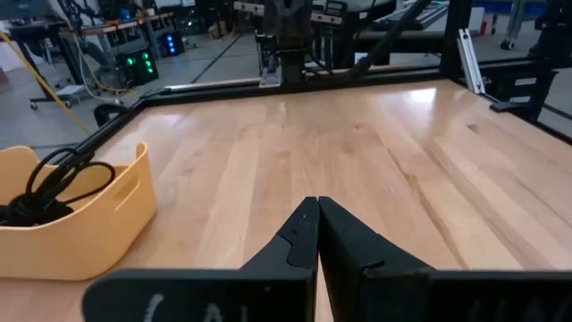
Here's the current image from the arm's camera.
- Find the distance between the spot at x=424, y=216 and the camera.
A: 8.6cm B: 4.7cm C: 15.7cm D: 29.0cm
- D
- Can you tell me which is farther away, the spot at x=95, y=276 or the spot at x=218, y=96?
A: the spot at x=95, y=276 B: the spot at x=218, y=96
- B
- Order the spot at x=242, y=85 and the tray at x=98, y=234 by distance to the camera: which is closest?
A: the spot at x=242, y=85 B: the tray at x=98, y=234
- B
